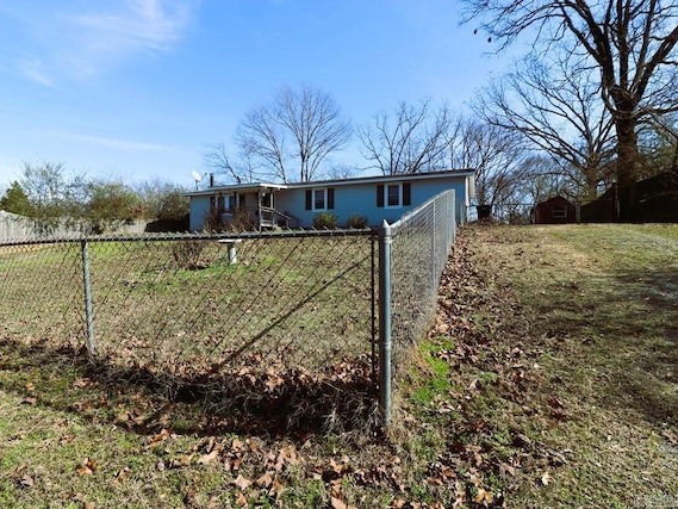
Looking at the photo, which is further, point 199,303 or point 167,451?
point 199,303

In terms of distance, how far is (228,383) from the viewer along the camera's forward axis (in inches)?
116

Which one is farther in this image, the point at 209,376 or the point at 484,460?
the point at 209,376

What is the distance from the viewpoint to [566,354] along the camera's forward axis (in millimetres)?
3388

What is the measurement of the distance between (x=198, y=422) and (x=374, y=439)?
1.26 meters

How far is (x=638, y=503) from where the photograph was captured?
1905mm

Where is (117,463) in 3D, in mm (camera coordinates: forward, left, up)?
(2275, 1342, -1261)

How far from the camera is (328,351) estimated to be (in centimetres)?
338

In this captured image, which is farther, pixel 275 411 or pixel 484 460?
pixel 275 411

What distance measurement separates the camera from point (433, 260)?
4.53 meters

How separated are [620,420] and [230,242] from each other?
21.1ft

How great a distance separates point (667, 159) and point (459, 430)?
1687cm

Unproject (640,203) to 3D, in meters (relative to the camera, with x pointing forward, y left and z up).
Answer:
(14.67, -11.26, 1.92)

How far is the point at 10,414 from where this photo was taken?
111 inches

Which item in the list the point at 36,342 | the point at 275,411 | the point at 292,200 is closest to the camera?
the point at 275,411

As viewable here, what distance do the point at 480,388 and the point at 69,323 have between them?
477cm

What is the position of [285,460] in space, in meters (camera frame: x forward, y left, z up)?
(2.25, 0.32, -1.22)

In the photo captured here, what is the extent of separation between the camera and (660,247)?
7.54 metres

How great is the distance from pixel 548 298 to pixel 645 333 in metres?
1.19

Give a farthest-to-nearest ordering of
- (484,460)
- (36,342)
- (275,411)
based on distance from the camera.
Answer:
(36,342), (275,411), (484,460)

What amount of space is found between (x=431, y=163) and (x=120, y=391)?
114 ft

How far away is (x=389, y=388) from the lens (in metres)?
2.41

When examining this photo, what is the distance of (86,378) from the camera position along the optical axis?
3.35m
